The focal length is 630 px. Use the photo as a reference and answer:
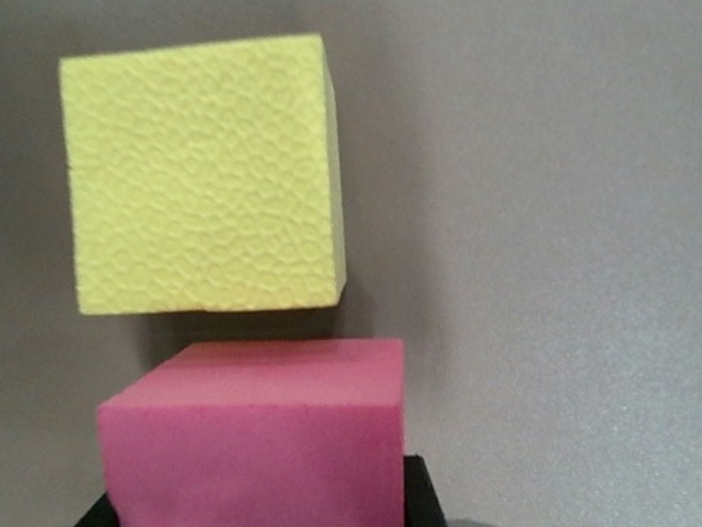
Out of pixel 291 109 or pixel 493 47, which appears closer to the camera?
pixel 291 109

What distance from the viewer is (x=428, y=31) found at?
18.9cm

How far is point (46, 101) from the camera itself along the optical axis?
0.662 ft

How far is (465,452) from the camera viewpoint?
200mm

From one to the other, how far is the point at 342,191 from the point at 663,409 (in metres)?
0.116

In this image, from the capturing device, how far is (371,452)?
11.8cm

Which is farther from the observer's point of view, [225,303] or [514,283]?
[514,283]

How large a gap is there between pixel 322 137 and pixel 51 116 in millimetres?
116

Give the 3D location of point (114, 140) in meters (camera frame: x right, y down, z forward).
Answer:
(-0.055, -0.028, 0.142)

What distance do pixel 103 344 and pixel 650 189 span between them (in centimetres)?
17.8

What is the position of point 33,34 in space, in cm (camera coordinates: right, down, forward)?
(-10.5, -7.6, 20.0)

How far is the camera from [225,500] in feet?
0.393

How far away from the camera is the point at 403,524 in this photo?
0.121 meters

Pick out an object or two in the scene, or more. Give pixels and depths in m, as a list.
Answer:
- yellow block (202, 178): 0.139 m
- red block (257, 464): 0.119 m

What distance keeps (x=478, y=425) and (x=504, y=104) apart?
0.323ft

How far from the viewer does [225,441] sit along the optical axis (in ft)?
0.388

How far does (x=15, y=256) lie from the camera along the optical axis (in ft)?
0.686

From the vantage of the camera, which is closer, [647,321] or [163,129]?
[163,129]
